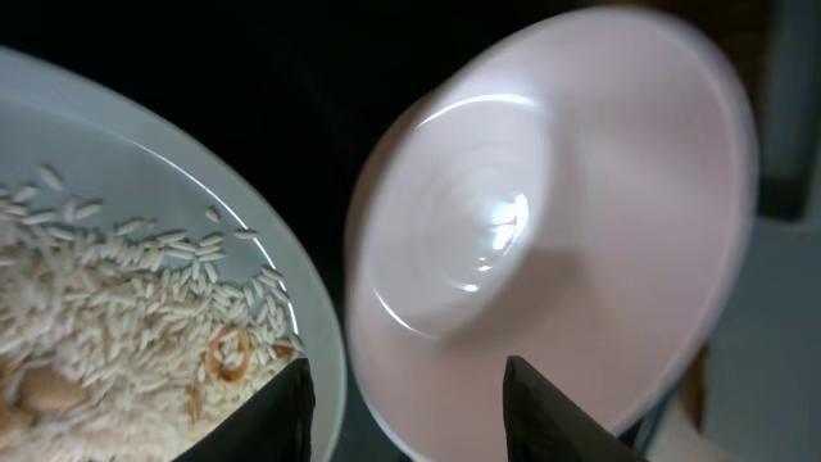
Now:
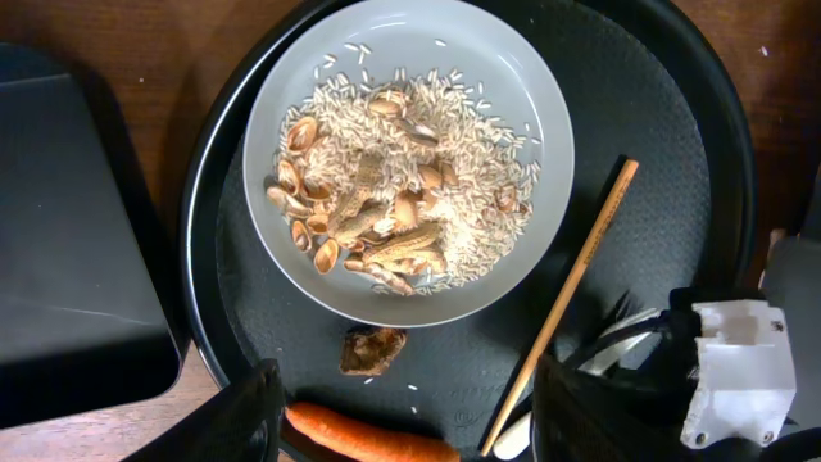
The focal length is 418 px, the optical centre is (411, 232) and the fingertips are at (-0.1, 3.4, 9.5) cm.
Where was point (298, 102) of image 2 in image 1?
out of view
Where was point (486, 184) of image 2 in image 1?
[167, 359]
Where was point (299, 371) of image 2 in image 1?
out of view
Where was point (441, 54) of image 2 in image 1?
out of view
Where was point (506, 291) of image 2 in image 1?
out of view
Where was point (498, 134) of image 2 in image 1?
[152, 253]
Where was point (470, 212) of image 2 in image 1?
[153, 425]
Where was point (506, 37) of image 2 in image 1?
out of view
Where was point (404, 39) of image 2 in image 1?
out of view
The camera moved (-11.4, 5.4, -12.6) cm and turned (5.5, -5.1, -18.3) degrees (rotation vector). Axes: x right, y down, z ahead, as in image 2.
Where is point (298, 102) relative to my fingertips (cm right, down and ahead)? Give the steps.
Same point in image 1: out of view, so can't triangulate
Depth by eye ≈ 22.7 cm
Right of the camera = (x − centre x) × depth / focal length = (298 − 411) × 22.7 / 418 = -6.1 cm
Down from the camera = (y − centre y) × depth / focal length = (102 − 232) × 22.7 / 418 = -7.1 cm
Offset = (right, down, depth) − fingertips = (-6.1, -7.1, 22.7) − (-0.1, 3.4, 9.5) = (-6.0, -10.5, 13.2) cm
Would the fingertips close on that exact spot? no
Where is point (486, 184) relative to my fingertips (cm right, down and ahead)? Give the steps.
Same point in image 1: (167, 359)
Lens distortion: small
Corrected for the turn = (167, 359) rotated by (-5.5, 5.1, 18.3) degrees = (176, 319)
Disparity in x = 176 − 486 = -310 px
Pixels from centre = 176 − 411 = -235 px
Depth = (focal length × move right − pixels from centre × move ahead) / disparity = (418 × (-11.4) − (-235) × (-12.6)) / (-310) = (-4765.2 − 2961) / (-310) = -7726.2 / (-310) = 24.9 cm
Right of the camera = (x − centre x) × depth / focal length = (486 − 411) × 24.9 / 418 = 4.5 cm
Down from the camera = (y − centre y) × depth / focal length = (184 − 232) × 24.9 / 418 = -2.9 cm
Offset = (right, down, depth) − fingertips = (4.5, -2.9, 24.9) − (-0.1, 3.4, 9.5) = (4.6, -6.3, 15.4) cm
Would the fingertips close on that exact spot? no
